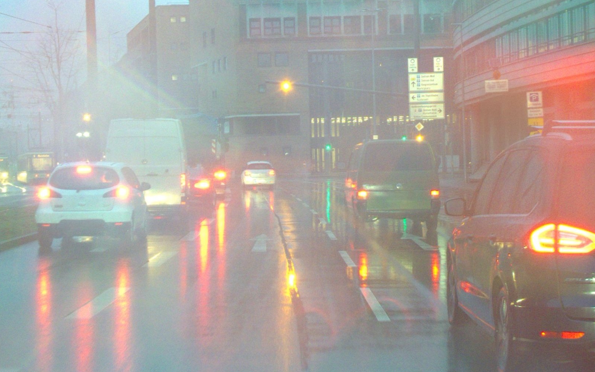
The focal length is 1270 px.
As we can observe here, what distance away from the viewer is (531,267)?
7.52 meters

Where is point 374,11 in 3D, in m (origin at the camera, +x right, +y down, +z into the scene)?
(4.77, -10.80, 78.90)

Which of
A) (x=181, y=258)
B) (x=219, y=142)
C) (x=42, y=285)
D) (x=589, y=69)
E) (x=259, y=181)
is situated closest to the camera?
(x=42, y=285)

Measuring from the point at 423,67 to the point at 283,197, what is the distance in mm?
17680

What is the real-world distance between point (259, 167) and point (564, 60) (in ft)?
99.5

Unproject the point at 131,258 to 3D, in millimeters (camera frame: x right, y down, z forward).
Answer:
(-2896, 1260, 22117)

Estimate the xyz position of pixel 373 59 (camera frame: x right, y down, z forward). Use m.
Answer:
(4.78, -7.89, 79.26)

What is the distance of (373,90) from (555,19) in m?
42.2

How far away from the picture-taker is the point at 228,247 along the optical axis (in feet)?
173

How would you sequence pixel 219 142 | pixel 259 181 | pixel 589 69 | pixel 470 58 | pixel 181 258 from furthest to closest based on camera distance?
pixel 470 58, pixel 259 181, pixel 219 142, pixel 589 69, pixel 181 258

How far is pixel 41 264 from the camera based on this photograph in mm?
21889

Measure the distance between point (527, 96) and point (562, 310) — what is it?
39972mm

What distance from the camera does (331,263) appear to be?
79536 millimetres

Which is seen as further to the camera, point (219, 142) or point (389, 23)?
point (389, 23)

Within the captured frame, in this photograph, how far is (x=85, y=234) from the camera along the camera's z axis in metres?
22.1

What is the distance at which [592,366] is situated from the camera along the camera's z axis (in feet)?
24.2

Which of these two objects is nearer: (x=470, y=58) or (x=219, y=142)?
(x=219, y=142)

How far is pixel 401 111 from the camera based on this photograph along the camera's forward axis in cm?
7941

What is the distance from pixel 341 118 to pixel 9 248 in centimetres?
5881

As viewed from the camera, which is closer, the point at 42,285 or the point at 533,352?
the point at 533,352

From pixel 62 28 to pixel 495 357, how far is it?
98.4 feet

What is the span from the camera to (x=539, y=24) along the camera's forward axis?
122 ft

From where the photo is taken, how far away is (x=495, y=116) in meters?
46.8
